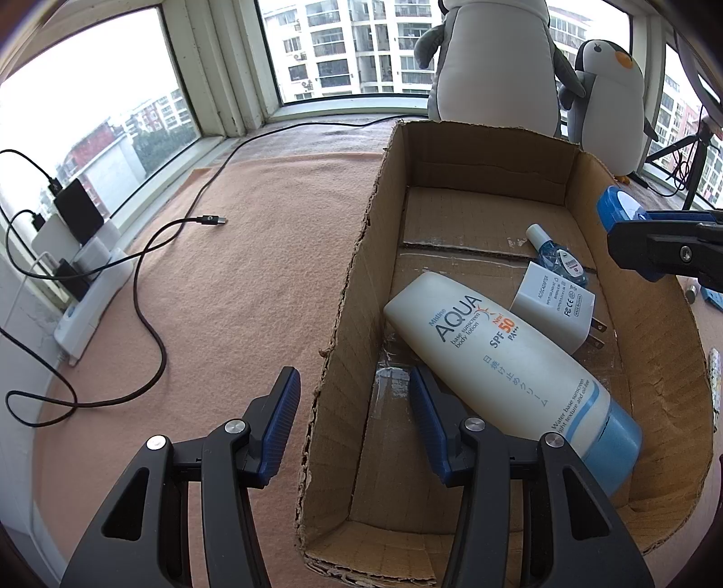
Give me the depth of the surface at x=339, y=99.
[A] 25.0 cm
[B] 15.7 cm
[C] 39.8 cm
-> [C] 39.8 cm
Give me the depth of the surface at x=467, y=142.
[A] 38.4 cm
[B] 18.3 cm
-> [B] 18.3 cm
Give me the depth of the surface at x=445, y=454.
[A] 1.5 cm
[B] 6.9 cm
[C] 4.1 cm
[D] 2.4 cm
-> [B] 6.9 cm
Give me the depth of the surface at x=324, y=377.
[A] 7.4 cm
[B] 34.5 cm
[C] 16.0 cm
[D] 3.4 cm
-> [A] 7.4 cm
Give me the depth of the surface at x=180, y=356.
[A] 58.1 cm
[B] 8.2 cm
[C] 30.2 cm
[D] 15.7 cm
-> [D] 15.7 cm
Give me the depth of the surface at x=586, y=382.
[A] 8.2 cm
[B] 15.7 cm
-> [A] 8.2 cm
